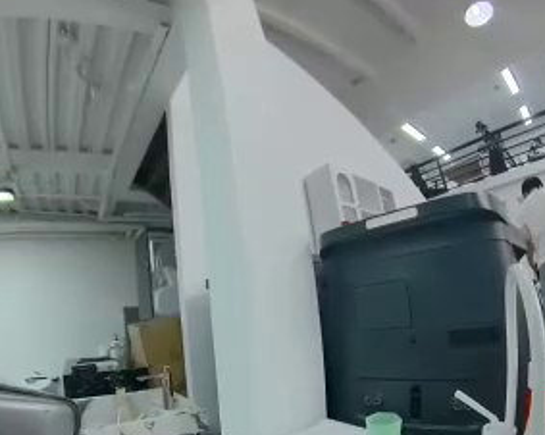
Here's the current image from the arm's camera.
1. How much distance separates the camera from the surface at (260, 193) in m? Digits only.
0.82
2. What's the depth to the surface at (166, 272) in m? Digits only.
2.38
3. Calculate the distance from the surface at (12, 187) to the surface at (133, 179). In m, please. Digits only.
1.28
